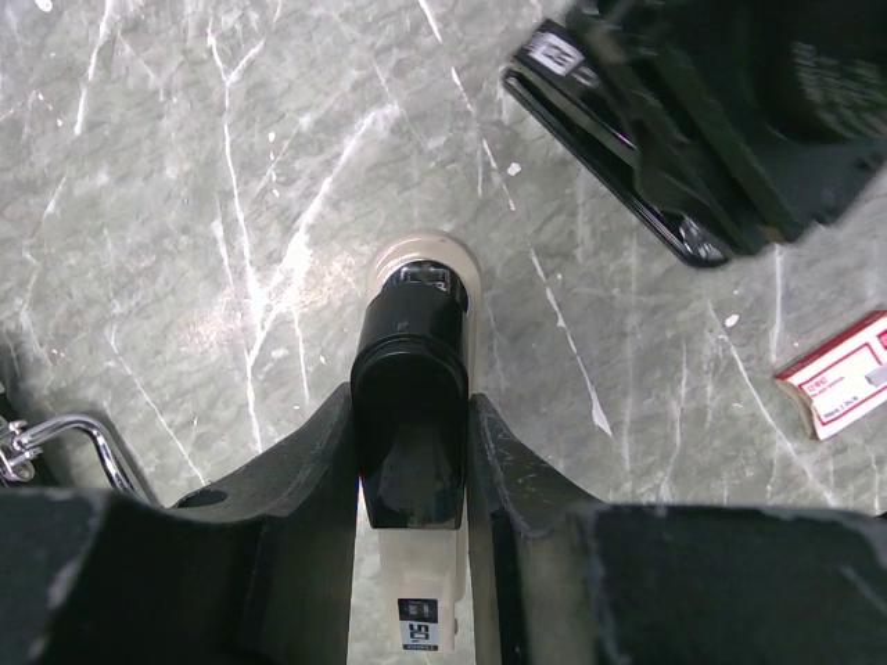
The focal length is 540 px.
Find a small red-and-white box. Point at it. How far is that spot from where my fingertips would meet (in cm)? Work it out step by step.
Where the fingertips would meet: at (420, 400), depth ≈ 14.9 cm
Small red-and-white box: at (836, 384), depth ≈ 28.1 cm
Ahead = object depth − fingertip depth = 28.1 − 14.9 = 13.2 cm
Right of the fingertips ≈ 21.3 cm
Down from the fingertips ≈ 0.8 cm
Distance = √(ahead² + right² + down²) = √(13.2² + 21.3² + 0.8²) = 25.1 cm
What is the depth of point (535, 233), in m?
0.287
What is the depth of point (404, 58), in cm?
28.1
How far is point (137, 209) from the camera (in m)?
0.284
